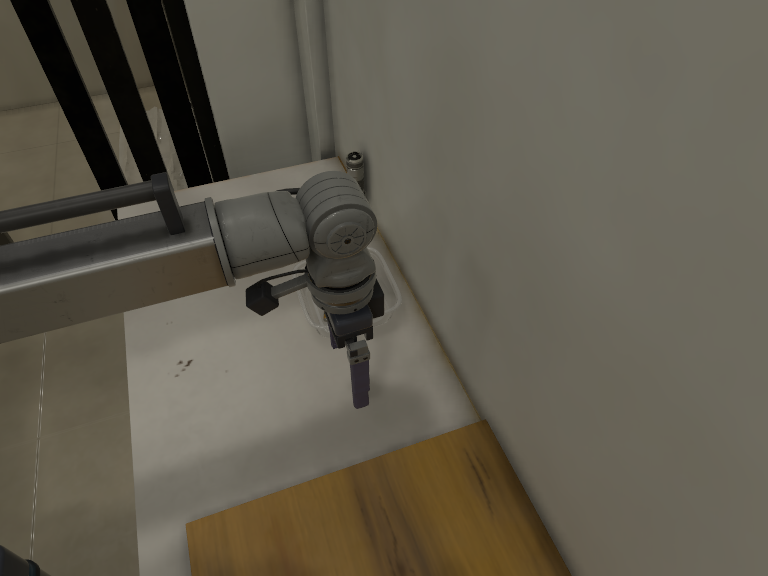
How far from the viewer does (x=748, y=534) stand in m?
0.332

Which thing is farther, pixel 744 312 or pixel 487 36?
pixel 487 36

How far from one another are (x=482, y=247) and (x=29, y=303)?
41.4cm

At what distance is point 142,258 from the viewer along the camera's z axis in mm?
414

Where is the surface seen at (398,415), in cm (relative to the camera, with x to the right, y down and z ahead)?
(1.9, 17.1, 73.6)

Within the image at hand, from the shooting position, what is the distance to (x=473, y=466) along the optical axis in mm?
668

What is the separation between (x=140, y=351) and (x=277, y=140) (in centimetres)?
58.9

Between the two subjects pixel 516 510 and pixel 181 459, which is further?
pixel 181 459

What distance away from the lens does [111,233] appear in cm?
43.0

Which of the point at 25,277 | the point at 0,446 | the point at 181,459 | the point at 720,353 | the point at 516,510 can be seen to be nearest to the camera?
the point at 720,353

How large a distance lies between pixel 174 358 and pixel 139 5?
0.723 metres

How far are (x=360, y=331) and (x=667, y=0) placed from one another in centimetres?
37.0

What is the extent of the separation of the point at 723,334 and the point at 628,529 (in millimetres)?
229

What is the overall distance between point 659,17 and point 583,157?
0.349 feet

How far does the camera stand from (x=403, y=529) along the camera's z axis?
24.35 inches

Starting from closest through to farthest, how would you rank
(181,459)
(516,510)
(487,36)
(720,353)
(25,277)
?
1. (720,353)
2. (25,277)
3. (487,36)
4. (516,510)
5. (181,459)

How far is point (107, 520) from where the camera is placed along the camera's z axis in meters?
1.055

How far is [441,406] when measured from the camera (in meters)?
0.745

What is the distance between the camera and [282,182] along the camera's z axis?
108.3 cm

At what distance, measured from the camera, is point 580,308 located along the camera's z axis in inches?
17.32

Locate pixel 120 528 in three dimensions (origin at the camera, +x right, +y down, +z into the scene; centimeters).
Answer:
(-50.2, 45.9, 104.5)

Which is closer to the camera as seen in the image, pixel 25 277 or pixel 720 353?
pixel 720 353

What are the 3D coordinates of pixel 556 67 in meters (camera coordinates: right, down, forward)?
(0.123, -0.157, 0.390)
